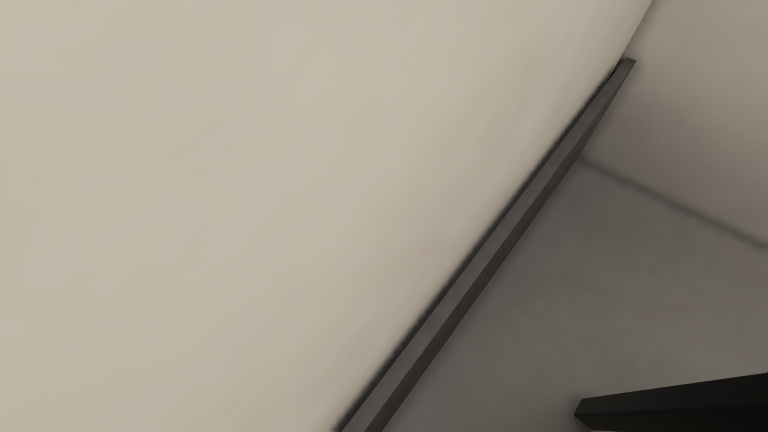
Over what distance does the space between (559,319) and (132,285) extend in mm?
1215

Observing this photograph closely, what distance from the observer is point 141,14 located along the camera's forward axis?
0.290ft

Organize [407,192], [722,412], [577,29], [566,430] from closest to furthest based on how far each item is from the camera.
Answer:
1. [407,192]
2. [577,29]
3. [722,412]
4. [566,430]

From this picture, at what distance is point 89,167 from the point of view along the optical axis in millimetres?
98

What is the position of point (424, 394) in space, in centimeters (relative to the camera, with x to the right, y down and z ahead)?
(12.1, 53.1, 103.0)

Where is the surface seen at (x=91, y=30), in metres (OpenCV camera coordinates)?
(-0.070, -0.044, 0.083)

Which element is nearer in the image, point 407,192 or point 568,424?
point 407,192

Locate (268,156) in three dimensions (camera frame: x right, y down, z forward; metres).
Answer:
(-0.050, -0.026, 0.148)

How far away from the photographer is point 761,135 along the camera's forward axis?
0.964 metres

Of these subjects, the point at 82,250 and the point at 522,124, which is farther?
the point at 522,124

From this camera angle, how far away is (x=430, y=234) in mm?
426

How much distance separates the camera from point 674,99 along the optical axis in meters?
1.041

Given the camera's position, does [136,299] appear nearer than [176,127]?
No

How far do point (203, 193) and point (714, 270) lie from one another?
155.2cm

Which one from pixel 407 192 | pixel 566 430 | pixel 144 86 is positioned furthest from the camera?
pixel 566 430

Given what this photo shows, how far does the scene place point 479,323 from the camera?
1121 millimetres

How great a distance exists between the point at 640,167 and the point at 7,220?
5.176ft

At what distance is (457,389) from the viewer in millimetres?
1030

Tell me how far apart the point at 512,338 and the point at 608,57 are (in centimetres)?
82.3

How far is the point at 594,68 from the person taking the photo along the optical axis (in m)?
0.760

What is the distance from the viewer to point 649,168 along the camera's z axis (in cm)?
124.6

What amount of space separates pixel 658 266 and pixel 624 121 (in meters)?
0.505

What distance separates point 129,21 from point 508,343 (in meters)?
1.182
